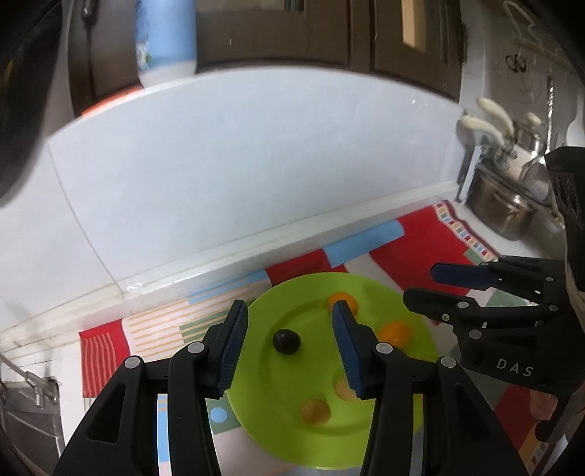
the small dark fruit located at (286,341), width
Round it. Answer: approximately 3 cm
